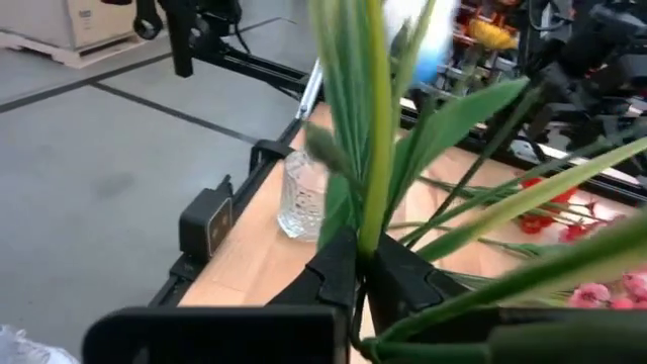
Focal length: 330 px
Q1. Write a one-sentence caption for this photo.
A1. A robot gripper holds green plant stems above a wooden table with a glass vase and cut flowers.

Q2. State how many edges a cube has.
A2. A cube has 12 edges.

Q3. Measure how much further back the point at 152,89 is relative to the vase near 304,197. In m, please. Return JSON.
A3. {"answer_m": 1.887}

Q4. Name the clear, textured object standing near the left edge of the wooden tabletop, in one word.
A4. Vase

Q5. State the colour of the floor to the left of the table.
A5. The floor is grey.

